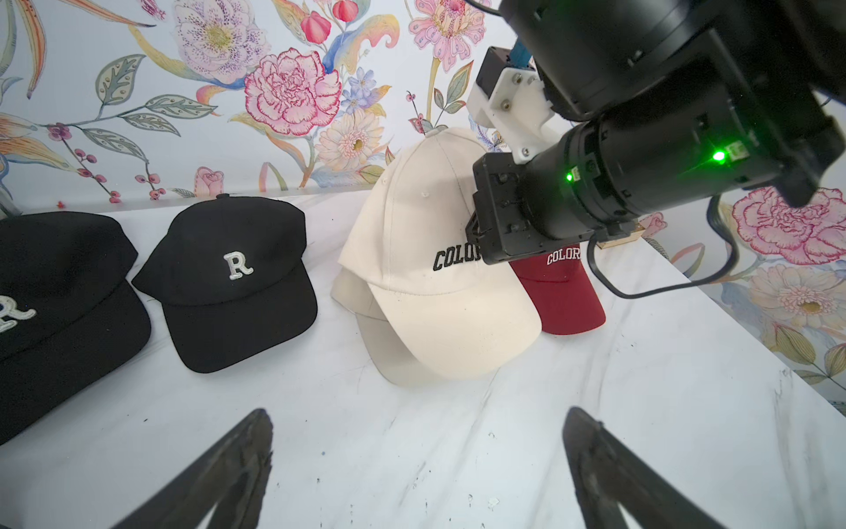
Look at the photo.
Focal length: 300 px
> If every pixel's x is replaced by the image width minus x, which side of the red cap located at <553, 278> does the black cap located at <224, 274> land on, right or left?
right
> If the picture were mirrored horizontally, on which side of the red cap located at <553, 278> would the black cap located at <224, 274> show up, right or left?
right
